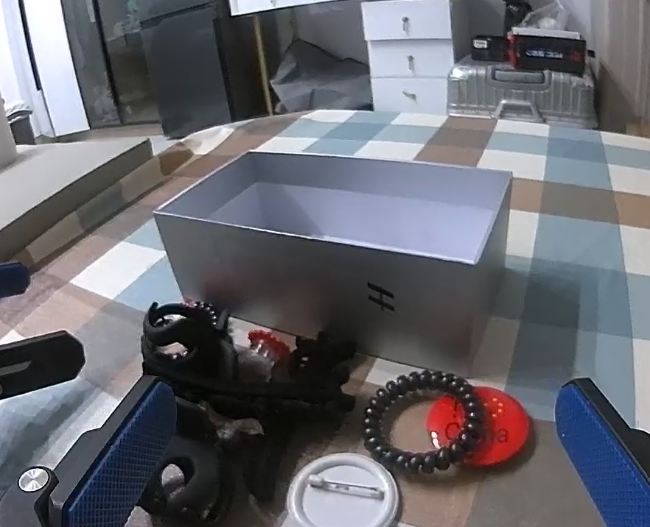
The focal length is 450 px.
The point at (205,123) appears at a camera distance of 212.4 cm.
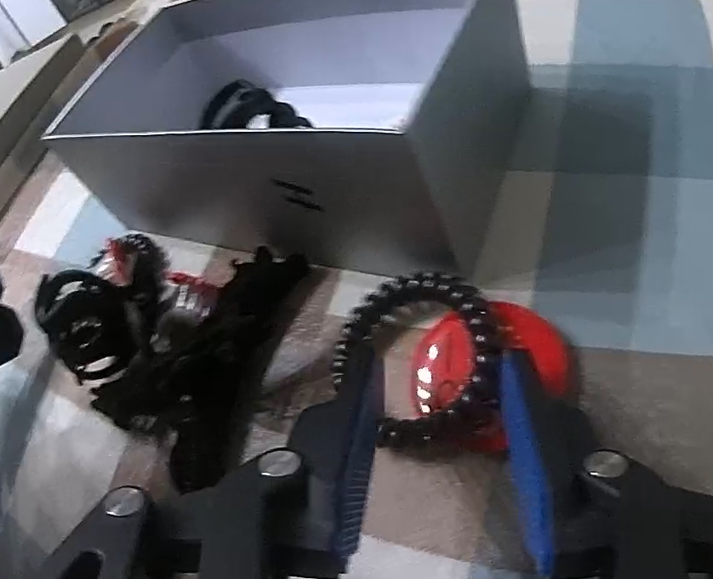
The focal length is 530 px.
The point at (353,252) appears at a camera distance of 16.5 cm.
